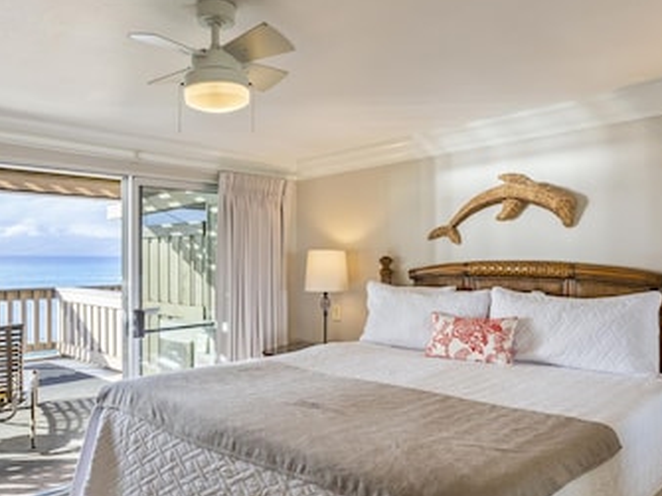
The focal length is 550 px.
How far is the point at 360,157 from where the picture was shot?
441cm

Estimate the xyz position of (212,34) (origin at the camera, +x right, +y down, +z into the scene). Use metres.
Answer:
(-0.42, -0.75, 1.95)

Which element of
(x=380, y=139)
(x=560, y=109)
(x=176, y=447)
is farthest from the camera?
(x=380, y=139)

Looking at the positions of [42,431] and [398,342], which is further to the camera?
[42,431]

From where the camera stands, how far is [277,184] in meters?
4.82

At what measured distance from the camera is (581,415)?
205 centimetres

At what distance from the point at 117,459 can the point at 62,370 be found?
4844 mm

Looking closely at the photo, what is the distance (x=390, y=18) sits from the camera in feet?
6.87

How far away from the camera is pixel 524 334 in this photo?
3070mm

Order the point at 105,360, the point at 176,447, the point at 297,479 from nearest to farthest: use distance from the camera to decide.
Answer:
the point at 297,479
the point at 176,447
the point at 105,360

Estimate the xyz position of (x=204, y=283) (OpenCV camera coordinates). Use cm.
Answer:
(-103, 29, 444)

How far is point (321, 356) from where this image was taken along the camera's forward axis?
10.6 feet

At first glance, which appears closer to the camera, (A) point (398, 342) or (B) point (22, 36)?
(B) point (22, 36)

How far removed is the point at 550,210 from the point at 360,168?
1.61m

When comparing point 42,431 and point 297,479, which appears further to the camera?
point 42,431

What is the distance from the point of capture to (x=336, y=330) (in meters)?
4.65

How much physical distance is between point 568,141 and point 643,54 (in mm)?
876

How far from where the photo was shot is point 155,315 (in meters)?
4.14

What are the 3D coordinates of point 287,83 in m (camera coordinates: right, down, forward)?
(-0.23, -0.84, 2.82)

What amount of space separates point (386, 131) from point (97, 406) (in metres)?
2.51

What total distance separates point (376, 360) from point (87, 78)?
6.95 ft

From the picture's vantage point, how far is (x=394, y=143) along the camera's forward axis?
415 centimetres

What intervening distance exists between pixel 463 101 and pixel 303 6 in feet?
4.80
